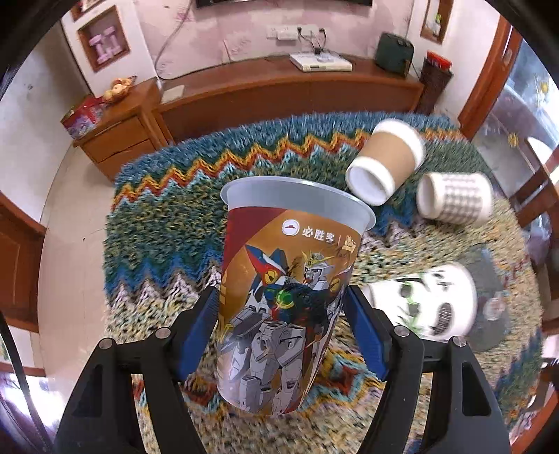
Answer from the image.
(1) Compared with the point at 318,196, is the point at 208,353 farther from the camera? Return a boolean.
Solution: True
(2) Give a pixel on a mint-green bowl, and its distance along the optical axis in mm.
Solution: Not in the image.
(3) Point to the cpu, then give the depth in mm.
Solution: Not found.
